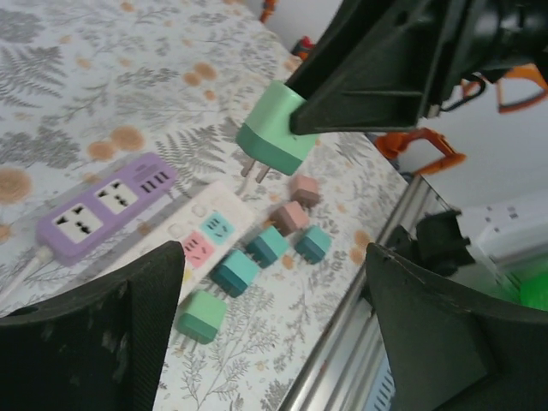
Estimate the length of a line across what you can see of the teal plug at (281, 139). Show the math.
True size ≈ 4.4 cm
Edges: (248, 116), (305, 157)
Size in pixels = √((305 - 248)² + (157 - 116)²) = 70 px
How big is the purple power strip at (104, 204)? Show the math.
True size ≈ 15.8 cm
Edges: (50, 247), (161, 160)
Size in pixels = √((161 - 50)² + (247 - 160)²) = 141 px
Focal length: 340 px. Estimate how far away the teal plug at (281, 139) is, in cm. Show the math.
Depth = focal length × true size / size in pixels = 340 × 4.4 / 70 = 21.4 cm
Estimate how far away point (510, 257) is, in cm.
77.0
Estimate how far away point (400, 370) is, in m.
0.11
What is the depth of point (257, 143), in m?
0.20
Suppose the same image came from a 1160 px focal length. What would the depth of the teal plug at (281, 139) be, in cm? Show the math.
Depth = focal length × true size / size in pixels = 1160 × 4.4 / 70 = 72.9 cm
